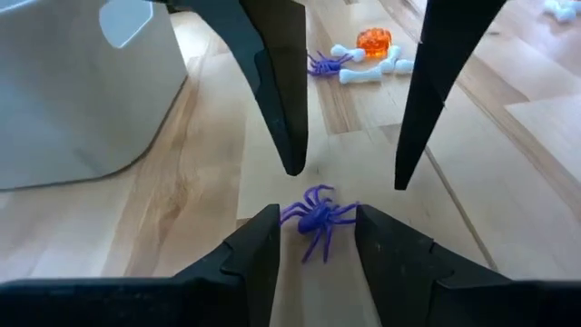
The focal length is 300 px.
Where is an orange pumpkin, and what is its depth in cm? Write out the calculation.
Location: (374, 41)
Endpoints: (357, 44), (390, 44)
Size in the image = 390 - 357 = 33 px
Actual size ≈ 2.2 cm
Distance = focal length × actual size / size in the image = 300 × 2.2 / 33 = 20.0 cm
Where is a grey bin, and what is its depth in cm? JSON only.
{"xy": [82, 91], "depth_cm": 12.7}
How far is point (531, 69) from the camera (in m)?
0.158
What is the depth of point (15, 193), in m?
0.161
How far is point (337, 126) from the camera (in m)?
0.153
